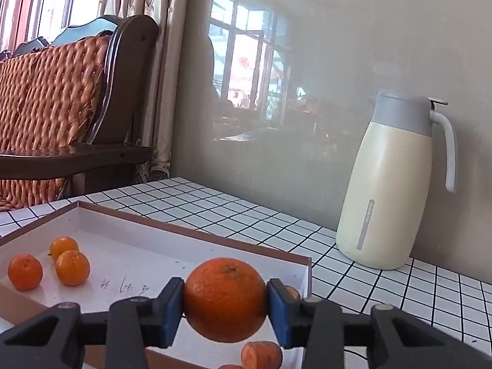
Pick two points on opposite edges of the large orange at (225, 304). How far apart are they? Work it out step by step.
Physical size ≈ 3.6 cm
Endpoints: (225, 257), (225, 343)
Apparent size = 343 − 257 = 86 px
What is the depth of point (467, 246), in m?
0.502
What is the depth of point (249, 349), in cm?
25.6
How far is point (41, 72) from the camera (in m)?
0.923
